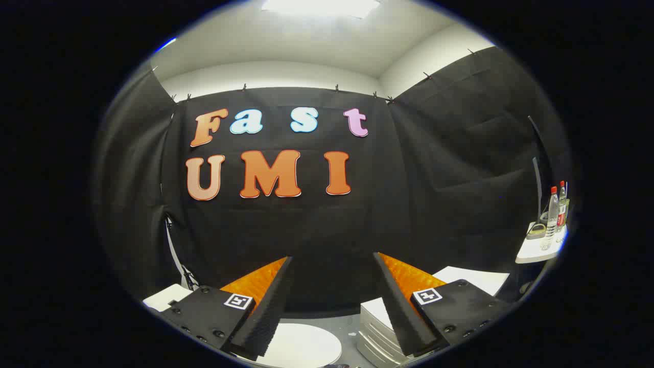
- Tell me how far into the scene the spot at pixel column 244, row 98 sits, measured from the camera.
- about 109.8 cm
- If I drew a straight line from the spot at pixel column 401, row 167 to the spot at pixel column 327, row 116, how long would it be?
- about 79.7 cm
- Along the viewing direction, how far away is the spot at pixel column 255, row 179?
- about 103.3 cm
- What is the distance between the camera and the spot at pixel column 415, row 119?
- about 127.1 cm
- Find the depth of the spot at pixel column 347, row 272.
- about 112.2 cm
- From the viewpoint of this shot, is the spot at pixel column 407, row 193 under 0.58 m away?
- nope
